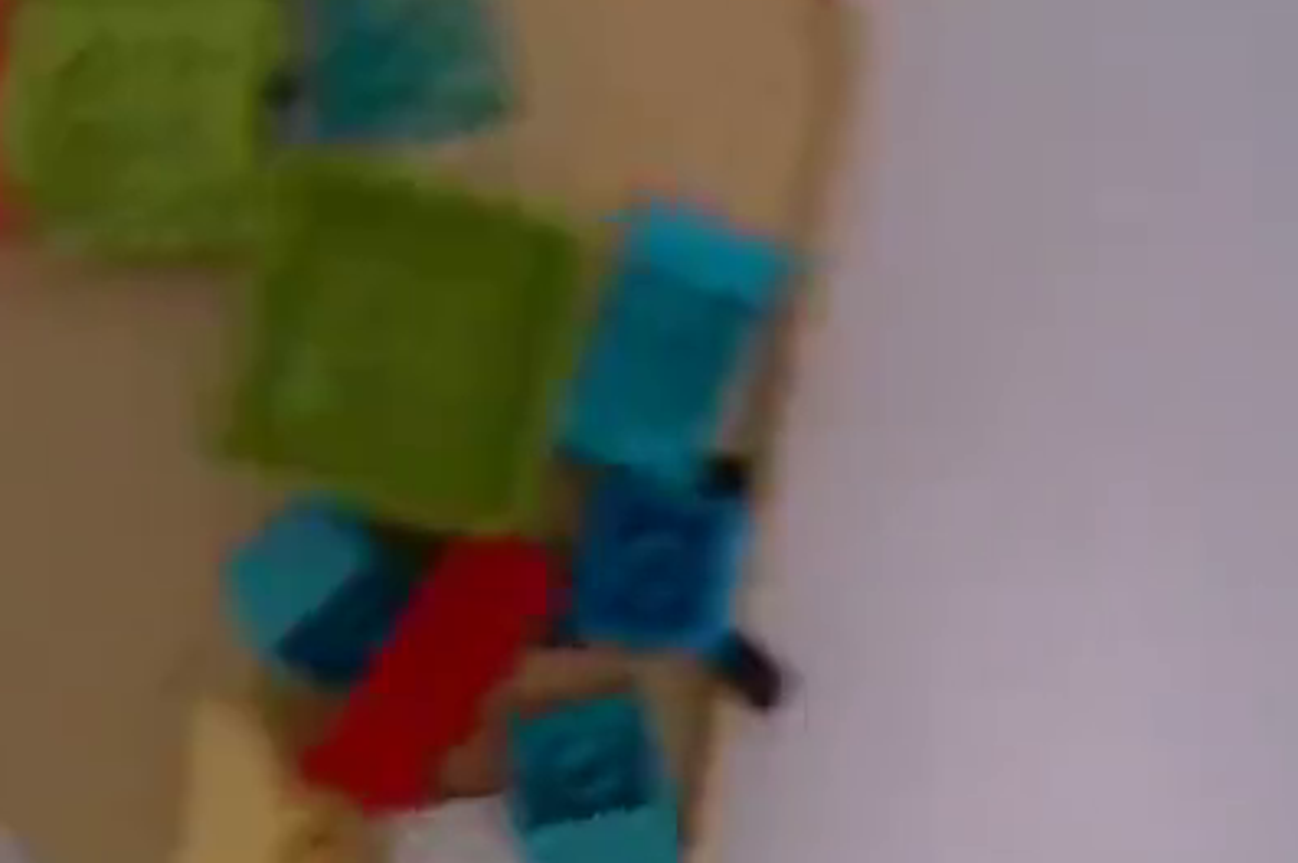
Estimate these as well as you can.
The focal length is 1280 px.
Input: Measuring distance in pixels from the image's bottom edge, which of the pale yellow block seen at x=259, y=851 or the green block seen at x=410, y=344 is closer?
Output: the pale yellow block
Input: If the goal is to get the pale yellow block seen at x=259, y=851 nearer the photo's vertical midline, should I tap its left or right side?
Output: left
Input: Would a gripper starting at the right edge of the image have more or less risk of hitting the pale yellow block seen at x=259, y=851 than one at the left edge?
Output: less
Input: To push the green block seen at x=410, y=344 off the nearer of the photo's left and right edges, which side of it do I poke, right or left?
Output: right
